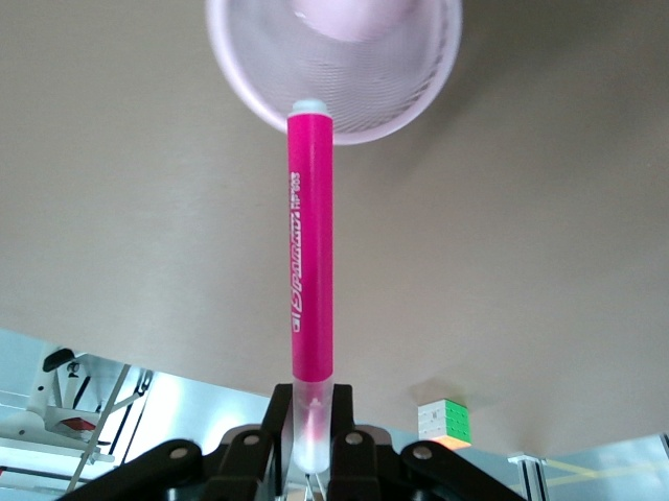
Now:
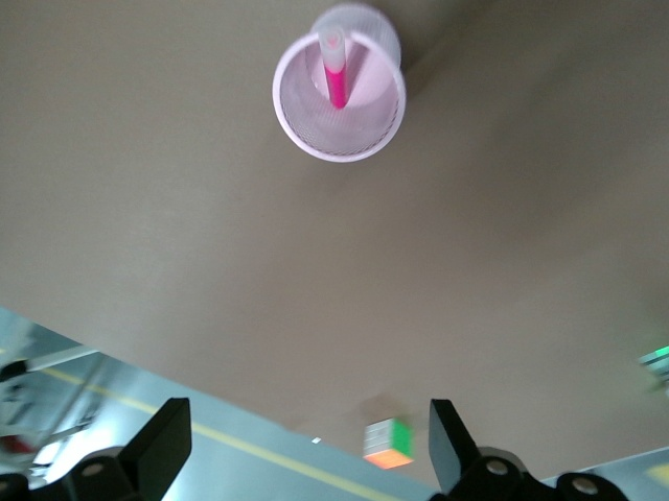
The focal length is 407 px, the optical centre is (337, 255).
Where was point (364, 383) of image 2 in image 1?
[410, 370]
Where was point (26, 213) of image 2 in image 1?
out of view
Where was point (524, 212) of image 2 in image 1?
[630, 164]
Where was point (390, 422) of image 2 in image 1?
[443, 403]
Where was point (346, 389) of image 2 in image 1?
[390, 377]
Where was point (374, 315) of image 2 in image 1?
[417, 306]
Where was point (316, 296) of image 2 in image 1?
[343, 292]
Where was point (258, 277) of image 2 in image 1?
[269, 277]
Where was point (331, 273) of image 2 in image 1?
[359, 266]
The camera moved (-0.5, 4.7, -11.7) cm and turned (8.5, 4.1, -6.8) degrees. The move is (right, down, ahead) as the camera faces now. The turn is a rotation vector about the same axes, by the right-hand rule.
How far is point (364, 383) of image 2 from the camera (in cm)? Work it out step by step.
Same point in image 1: (410, 370)
Lens distortion: small
With the camera's turn undone = (410, 370) rotated by (-8.5, -4.1, 6.8) degrees = (365, 444)
Parallax in y = 444 − 383 = 61 px
Pixels from centre = 444 − 255 = 189 px
Depth = (focal length × move down − pixels from centre × move ahead) ÷ parallax = (407 × 4.7 − 189 × (-11.7)) ÷ 61 = (1912.9 − (-2211.3)) ÷ 61 = 4124.2 ÷ 61 = 67.6 cm
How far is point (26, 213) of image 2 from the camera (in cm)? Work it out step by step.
Same point in image 1: out of view, so can't triangulate
Estimated depth ≈ 50.4 cm
